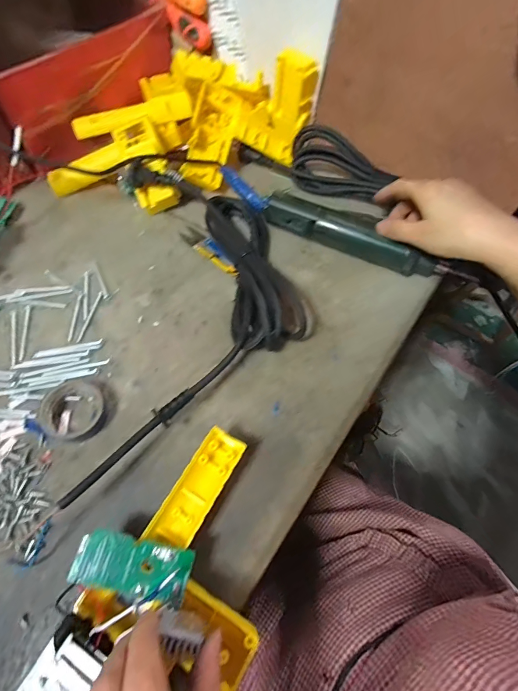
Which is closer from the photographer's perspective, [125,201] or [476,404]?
[125,201]

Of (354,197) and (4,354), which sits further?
(354,197)

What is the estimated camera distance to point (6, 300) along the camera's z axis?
0.376m

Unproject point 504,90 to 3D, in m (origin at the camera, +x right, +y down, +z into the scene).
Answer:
(0.255, -0.265, 0.366)

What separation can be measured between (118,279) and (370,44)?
1.292 feet

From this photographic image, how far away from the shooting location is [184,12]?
1.557 feet

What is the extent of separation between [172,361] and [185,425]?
0.067 m

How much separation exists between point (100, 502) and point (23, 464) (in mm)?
75

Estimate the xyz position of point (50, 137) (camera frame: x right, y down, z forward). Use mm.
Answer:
(-265, -265, 448)

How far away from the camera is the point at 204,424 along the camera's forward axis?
0.325 meters

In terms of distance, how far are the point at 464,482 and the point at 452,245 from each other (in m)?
1.021

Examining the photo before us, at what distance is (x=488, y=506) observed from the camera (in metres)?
1.045

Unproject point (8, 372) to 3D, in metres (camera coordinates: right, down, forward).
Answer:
(-0.239, 0.026, 0.337)

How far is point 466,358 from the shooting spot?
1.275 metres

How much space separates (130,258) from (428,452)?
106.8 cm

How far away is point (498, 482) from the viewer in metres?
1.090

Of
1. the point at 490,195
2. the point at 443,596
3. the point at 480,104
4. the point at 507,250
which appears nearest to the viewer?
the point at 507,250

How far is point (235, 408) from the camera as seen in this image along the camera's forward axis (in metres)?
0.333

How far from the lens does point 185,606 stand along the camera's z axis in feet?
0.794

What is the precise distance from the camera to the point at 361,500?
0.485m

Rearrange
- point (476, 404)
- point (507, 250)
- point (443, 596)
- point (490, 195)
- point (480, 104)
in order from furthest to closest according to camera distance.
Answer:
1. point (476, 404)
2. point (490, 195)
3. point (480, 104)
4. point (443, 596)
5. point (507, 250)

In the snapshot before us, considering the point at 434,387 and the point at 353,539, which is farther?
the point at 434,387

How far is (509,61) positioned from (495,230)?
7.71 inches
